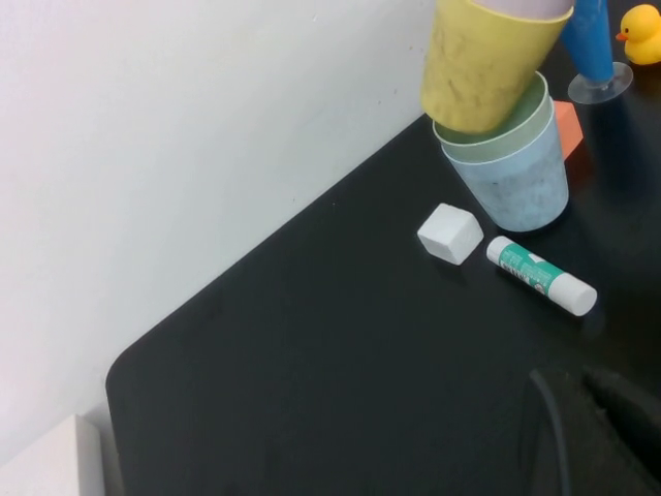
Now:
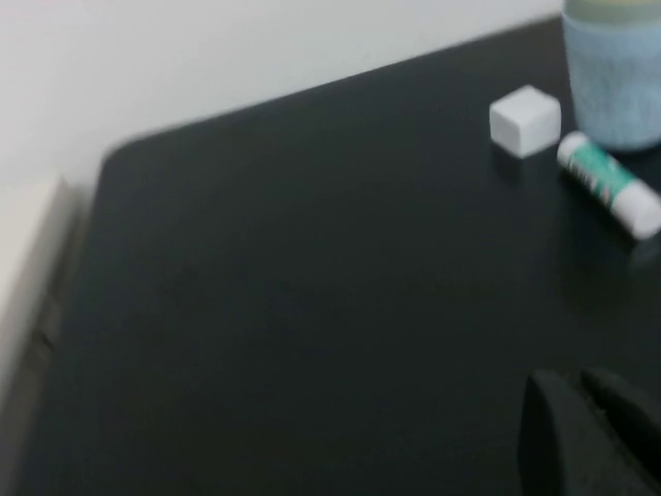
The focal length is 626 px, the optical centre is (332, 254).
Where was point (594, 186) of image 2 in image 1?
[528, 280]
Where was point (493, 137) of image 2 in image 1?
[429, 252]
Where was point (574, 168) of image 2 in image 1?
[506, 267]
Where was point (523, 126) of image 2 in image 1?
[450, 244]
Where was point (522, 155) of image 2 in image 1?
[458, 263]
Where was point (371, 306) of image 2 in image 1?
[390, 464]
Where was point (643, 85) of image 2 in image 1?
[530, 186]
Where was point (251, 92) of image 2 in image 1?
[209, 270]
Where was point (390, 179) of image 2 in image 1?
[360, 323]
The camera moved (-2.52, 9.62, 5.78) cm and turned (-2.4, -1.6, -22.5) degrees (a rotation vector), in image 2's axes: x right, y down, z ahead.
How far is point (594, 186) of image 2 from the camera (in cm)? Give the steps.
Match in image 1: (528, 280)
Lens distortion: small
With the camera's turn undone = (528, 280) rotated by (2.4, 1.6, 22.5) degrees = (526, 331)
Shift in y = 331 - 186 = 145 px
Pixels from centre = 331 - 254 = 77 px
Depth = (focal length · move down - pixels from centre · move ahead) / shift = (626 · 9.62 - 77 · 5.78) / 145 = (6022.12 - 445.06) / 145 = 5577.06 / 145 = 38.5 cm
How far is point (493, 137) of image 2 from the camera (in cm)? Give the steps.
Match in image 1: (429, 252)
Lens distortion: small
With the camera's turn undone = (429, 252) rotated by (2.4, 1.6, 22.5) degrees = (445, 267)
Shift in y = 267 - 137 = 130 px
Pixels from centre = 267 - 254 = 13 px
Depth = (focal length · move down - pixels from centre · move ahead) / shift = (626 · 9.62 - 13 · 5.78) / 130 = (6022.12 - 75.14) / 130 = 5946.98 / 130 = 45.7 cm
